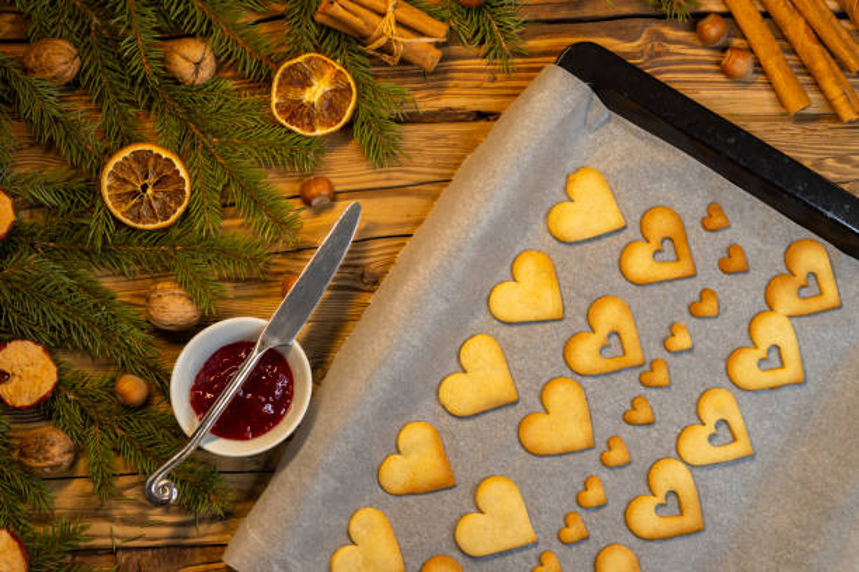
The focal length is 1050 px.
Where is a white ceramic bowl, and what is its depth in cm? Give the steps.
Pixel: (204, 353)
Edge pixels: (180, 355), (301, 419)
Span in the image = √((301 - 180)² + (419 - 355)²) = 137 px
Actual span ≈ 8.6 cm
Distance = focal length × actual span / span in the image = 1050 × 8.6 / 137 = 65.9 cm
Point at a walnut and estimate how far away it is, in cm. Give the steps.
Pixel: (52, 60)
Edge pixels: (24, 53), (79, 66)
Span in the image = √((79 - 24)² + (66 - 53)²) = 57 px
Actual span ≈ 3.7 cm
Distance = focal length × actual span / span in the image = 1050 × 3.7 / 57 = 68.2 cm
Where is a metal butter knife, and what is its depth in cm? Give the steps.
Pixel: (268, 341)
Edge pixels: (150, 501), (358, 206)
Span in the image = √((358 - 150)² + (501 - 206)²) = 361 px
Actual span ≈ 23.1 cm
Distance = focal length × actual span / span in the image = 1050 × 23.1 / 361 = 67.2 cm
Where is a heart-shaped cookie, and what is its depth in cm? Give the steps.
Pixel: (477, 379)
Edge pixels: (458, 415), (497, 342)
Span in the image = √((497 - 458)² + (415 - 342)²) = 83 px
Actual span ≈ 5.5 cm
Distance = focal length × actual span / span in the image = 1050 × 5.5 / 83 = 69.6 cm
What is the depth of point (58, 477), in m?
0.706
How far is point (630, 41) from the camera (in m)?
0.742
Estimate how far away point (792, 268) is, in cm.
70.4
